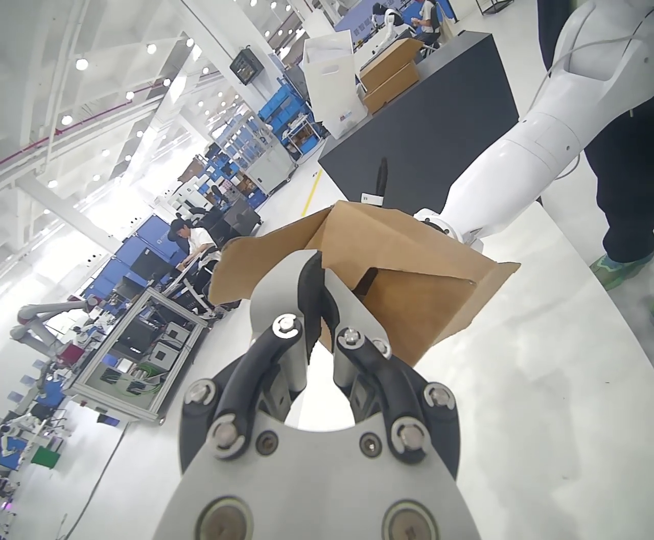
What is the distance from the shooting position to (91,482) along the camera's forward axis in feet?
8.905

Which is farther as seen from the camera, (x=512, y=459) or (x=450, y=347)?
(x=450, y=347)

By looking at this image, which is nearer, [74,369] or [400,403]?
[400,403]

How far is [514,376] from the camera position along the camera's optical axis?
348mm

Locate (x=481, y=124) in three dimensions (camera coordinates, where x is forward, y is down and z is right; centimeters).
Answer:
(87.6, -55.9, 60.8)

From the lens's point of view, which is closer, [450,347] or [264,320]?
[264,320]

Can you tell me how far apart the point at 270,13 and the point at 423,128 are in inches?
309.13

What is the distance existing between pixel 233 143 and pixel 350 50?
5.994 m

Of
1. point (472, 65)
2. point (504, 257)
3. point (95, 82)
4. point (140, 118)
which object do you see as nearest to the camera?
point (504, 257)

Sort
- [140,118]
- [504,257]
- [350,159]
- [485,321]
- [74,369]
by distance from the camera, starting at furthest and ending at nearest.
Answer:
[140,118] → [74,369] → [350,159] → [504,257] → [485,321]

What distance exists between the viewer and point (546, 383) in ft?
1.040

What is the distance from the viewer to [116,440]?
298.1 centimetres

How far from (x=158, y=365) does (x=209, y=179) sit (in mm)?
3755

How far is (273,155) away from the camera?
19.078ft

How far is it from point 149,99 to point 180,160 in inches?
71.98

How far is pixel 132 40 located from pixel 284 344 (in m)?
8.846

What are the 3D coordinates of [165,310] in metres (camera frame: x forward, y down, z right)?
(3.170, 0.494, -2.027)

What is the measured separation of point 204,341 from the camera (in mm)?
3017

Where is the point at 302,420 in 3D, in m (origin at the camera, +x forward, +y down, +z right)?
(0.556, 0.340, -0.038)

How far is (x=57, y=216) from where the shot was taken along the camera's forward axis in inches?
222.54

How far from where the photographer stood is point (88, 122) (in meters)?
5.914

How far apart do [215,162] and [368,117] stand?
6.819 metres

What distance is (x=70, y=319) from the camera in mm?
5763
